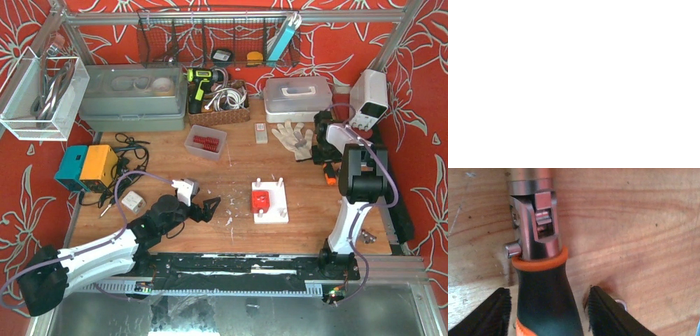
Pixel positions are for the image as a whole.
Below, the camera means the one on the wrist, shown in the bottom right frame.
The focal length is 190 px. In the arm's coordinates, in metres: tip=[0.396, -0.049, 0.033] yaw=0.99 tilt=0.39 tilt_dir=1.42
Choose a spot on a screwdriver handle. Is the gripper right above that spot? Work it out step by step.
Screwdriver handle: pixel (546, 304)
Spot straight below the gripper: (550, 295)
Offset right in the picture ≈ -0.006 m
Offset up in the picture ≈ 0.005 m, after correcting for the viewing angle (in raw pixels, the point is below the landing spot)
Picture right, in the arm's axes = (cos(yaw), sin(yaw)) = (cos(0.99), sin(0.99)) = (0.549, 0.836)
Picture up, in the arm's axes = (-sin(yaw), cos(yaw)) = (-0.836, 0.549)
Move = offset right × picture right + offset up × picture up = -0.006 × (0.549, 0.836) + 0.005 × (-0.836, 0.549) = (-0.007, -0.002) m
Goal = tip + move = (0.396, -0.049) + (-0.007, -0.002) = (0.389, -0.051) m
Distance to move = √((-0.007)² + (-0.002)²) = 0.007 m
Lined up (within 0.02 m)? 0.007 < 0.02, so yes
